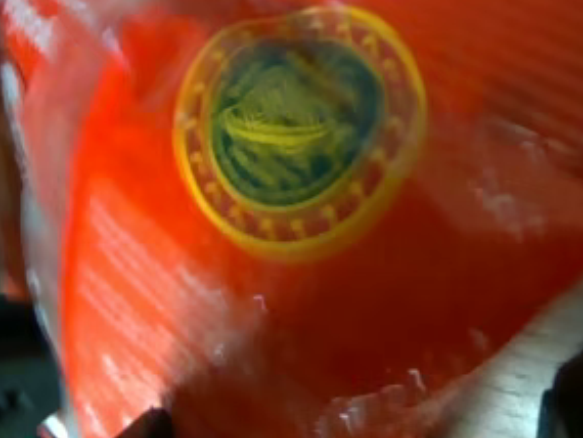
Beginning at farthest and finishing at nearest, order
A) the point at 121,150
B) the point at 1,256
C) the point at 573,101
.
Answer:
the point at 1,256 → the point at 121,150 → the point at 573,101

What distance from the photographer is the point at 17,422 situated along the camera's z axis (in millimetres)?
143

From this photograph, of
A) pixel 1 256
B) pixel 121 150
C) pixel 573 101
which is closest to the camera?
pixel 573 101

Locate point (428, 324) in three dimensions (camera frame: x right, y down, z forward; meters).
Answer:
(0.017, 0.013, 0.078)

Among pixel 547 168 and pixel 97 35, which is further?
pixel 97 35

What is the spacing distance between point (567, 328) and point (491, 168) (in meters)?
0.027

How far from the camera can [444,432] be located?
0.107m

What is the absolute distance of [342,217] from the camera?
80 mm

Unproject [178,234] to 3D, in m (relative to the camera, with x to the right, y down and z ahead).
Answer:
(-0.015, 0.002, 0.090)

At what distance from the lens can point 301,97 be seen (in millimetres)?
83

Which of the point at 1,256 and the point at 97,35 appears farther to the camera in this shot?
the point at 1,256

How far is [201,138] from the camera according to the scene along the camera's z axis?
8.7 cm

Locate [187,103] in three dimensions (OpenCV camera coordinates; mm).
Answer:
(-13, -15, 88)

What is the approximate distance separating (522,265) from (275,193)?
1.22 inches

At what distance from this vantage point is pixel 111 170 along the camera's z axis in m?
0.095

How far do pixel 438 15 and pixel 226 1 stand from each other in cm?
2.9

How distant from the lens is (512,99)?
2.98 inches

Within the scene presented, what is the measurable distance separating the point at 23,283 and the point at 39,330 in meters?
0.050

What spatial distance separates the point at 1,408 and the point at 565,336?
11.4 centimetres

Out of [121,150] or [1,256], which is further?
[1,256]

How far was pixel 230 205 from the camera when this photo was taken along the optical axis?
3.37 inches

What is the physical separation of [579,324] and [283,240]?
41 millimetres

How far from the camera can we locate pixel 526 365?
0.093m
